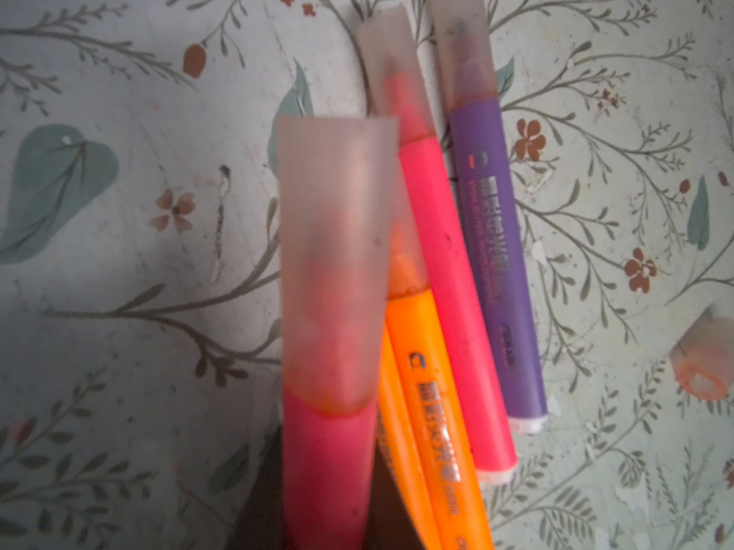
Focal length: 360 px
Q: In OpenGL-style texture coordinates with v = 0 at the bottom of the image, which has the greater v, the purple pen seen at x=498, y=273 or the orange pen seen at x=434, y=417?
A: The purple pen
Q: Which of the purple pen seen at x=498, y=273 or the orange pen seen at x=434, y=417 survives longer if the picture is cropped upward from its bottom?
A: The purple pen
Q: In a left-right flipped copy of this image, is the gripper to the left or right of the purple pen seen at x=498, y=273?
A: Right
